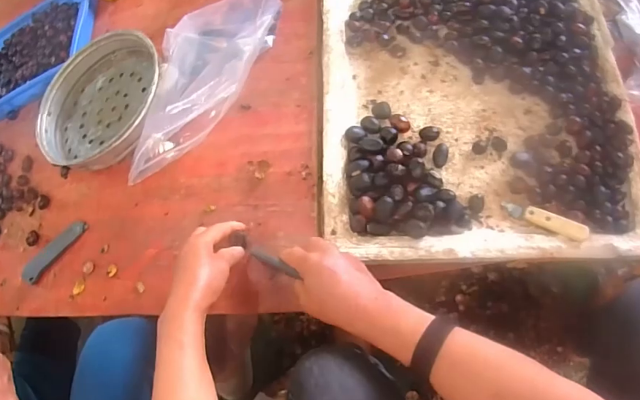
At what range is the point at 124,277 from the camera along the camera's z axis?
580mm

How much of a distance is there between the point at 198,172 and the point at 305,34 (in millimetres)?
263

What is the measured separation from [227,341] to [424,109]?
585 millimetres

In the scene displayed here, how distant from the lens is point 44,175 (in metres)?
0.679

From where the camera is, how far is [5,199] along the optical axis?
2.217 feet

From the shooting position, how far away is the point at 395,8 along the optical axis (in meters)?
0.654

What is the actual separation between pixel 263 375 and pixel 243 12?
713 millimetres

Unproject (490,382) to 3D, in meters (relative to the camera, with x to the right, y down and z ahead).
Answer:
(0.138, 0.143, 0.320)

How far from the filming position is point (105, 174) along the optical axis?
0.644m

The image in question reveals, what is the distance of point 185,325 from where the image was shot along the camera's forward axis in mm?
433

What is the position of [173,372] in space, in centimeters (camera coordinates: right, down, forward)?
(-14.9, 16.6, 40.6)

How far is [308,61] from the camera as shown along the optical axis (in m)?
0.645

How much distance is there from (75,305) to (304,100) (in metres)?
0.446

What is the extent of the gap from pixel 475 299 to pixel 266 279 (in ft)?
1.665

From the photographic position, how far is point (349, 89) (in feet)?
2.021

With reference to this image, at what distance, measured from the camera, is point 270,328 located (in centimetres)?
90.0

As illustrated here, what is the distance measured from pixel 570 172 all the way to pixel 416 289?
0.476m

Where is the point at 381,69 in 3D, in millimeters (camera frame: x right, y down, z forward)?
(86, -190, 629)
